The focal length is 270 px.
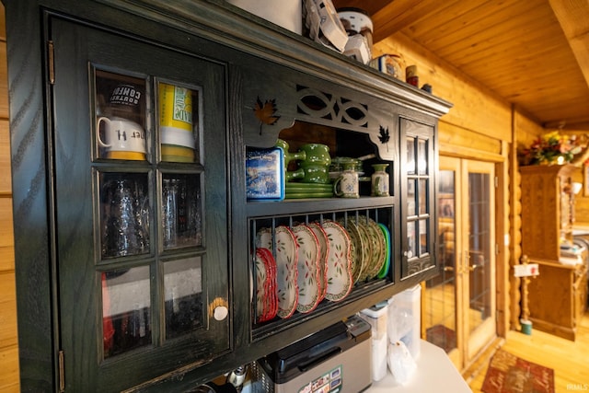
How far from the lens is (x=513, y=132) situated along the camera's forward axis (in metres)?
2.93

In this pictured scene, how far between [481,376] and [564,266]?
1.54m

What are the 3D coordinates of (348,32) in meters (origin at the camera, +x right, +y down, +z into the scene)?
(0.20, -0.61, 1.01)

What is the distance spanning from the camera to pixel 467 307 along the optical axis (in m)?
2.33

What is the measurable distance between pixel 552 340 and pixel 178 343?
3930 mm

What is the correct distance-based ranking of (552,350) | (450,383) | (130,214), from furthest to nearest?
(552,350) → (450,383) → (130,214)

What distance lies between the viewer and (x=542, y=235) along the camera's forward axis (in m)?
3.02

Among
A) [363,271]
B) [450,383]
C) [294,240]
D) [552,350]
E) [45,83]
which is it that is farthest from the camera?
[552,350]

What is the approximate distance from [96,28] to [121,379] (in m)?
0.63

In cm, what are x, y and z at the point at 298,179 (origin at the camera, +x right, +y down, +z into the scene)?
(1, -6, 96)

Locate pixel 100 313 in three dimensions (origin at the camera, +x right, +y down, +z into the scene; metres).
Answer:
(-0.35, 0.21, 0.49)

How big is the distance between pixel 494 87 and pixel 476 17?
1354 millimetres

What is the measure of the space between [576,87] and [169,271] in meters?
3.59

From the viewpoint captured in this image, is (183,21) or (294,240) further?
(294,240)

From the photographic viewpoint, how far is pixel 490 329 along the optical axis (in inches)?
109

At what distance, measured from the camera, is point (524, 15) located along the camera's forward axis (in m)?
1.43

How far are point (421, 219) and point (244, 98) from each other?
37.0 inches

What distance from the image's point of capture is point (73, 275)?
0.46m

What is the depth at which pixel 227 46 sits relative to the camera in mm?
619

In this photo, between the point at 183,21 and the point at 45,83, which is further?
the point at 183,21

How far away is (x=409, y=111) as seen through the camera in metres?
1.09

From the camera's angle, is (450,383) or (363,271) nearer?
(363,271)

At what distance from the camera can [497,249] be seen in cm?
286
